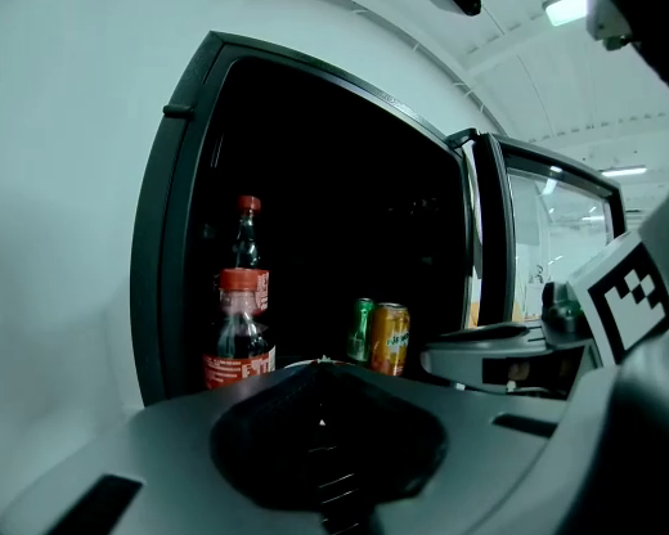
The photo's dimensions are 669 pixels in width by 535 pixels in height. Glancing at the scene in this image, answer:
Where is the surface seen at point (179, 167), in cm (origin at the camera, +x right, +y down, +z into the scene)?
(-9.4, -6.2, 8.9)

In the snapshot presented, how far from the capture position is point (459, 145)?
24.5 cm

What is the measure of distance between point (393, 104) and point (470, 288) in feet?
0.86

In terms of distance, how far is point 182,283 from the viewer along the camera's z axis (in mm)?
95

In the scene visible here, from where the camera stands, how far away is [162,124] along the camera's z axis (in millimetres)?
79

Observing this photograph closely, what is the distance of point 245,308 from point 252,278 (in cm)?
2.4

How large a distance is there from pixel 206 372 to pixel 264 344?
0.157ft

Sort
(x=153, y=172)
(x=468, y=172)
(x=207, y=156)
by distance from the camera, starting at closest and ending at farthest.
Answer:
(x=153, y=172), (x=207, y=156), (x=468, y=172)

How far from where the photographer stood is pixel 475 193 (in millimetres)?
260

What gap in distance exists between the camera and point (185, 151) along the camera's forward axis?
0.09m

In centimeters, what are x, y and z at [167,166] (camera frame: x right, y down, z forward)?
(-10.0, -6.2, 8.5)

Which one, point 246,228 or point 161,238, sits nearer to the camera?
point 161,238

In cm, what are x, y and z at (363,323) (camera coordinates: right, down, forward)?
(5.1, 9.7, 32.9)

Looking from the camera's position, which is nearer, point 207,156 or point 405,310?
point 207,156

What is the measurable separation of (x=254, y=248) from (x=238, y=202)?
2.14 inches

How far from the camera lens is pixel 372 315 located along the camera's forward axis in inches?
12.05

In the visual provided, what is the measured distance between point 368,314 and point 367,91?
31.0cm

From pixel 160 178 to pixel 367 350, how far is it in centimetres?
34.5

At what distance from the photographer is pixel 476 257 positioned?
267 mm

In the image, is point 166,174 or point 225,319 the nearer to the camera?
point 166,174

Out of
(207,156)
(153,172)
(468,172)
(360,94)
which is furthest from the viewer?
(468,172)

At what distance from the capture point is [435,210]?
27.1cm

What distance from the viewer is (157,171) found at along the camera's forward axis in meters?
0.08
